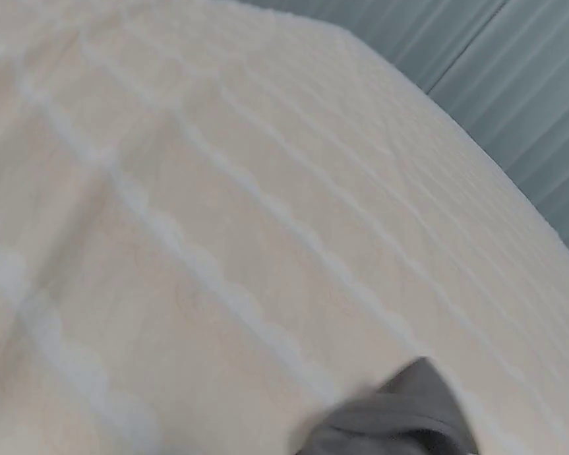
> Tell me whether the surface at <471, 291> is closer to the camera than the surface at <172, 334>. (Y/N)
N
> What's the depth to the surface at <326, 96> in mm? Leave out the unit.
439
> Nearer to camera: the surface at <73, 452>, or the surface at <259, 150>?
surface at <73, 452>
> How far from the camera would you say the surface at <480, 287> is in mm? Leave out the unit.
313
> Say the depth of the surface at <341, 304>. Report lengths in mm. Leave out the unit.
195
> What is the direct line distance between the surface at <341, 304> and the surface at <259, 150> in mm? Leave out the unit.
135
